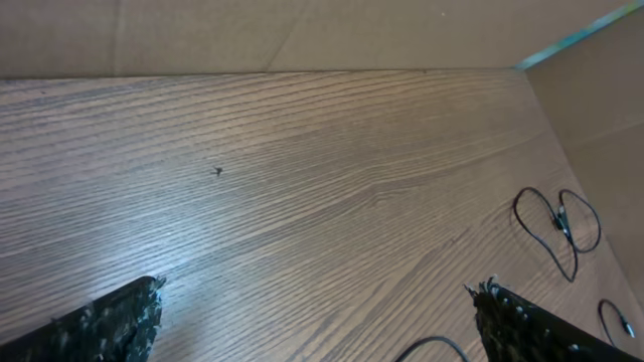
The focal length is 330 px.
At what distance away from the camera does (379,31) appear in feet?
1.215

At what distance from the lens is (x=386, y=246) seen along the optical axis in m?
0.374

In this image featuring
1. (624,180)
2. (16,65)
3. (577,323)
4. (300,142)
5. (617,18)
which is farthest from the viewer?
(624,180)

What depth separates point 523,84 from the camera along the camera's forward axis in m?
0.775

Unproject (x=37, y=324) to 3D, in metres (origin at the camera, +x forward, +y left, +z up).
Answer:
(0.198, 0.175, -0.087)

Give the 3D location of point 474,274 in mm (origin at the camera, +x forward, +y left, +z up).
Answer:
(446, -207, -127)

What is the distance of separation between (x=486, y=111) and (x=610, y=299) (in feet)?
1.553

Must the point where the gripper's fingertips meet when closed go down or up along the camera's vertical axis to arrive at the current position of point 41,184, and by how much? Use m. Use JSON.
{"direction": "up", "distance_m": 0.032}

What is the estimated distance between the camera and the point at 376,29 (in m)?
0.363

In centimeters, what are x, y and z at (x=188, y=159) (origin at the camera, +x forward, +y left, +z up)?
(28.1, 11.6, 1.9)

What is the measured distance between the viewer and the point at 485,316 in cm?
9.1

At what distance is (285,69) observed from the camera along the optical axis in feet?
1.210

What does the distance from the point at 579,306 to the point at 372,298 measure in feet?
1.604

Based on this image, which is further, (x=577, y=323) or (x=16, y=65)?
(x=577, y=323)

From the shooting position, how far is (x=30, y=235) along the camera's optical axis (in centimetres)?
20.9

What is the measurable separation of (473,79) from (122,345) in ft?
2.263

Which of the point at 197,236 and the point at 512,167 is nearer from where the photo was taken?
the point at 197,236

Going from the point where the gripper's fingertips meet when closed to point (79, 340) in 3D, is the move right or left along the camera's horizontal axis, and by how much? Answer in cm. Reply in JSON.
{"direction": "left", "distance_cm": 4.9}

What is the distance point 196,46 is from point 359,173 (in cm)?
21.4

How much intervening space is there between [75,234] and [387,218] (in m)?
0.298

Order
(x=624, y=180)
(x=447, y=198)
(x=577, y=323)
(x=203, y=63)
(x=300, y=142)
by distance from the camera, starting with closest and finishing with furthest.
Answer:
(x=203, y=63)
(x=300, y=142)
(x=447, y=198)
(x=577, y=323)
(x=624, y=180)

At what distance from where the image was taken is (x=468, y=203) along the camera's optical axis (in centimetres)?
49.1

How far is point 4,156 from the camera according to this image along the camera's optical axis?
0.214 meters

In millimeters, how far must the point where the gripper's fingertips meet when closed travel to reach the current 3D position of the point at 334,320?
235

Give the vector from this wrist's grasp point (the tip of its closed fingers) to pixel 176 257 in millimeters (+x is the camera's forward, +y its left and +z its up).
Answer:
(156, 113, -25)

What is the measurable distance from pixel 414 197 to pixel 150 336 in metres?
0.373

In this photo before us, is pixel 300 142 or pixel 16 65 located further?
pixel 300 142
